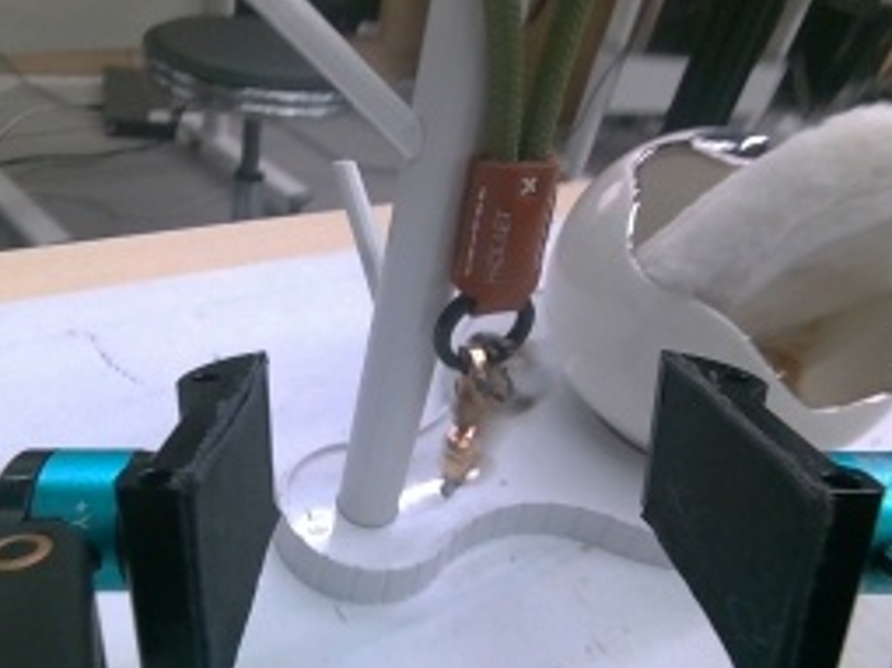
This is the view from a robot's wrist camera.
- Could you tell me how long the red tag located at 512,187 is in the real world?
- 1.4 inches
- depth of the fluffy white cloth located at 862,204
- 8.4 inches
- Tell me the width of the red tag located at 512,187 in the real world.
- 0.8 inches
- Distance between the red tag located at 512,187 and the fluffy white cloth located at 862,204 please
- 4.6 inches
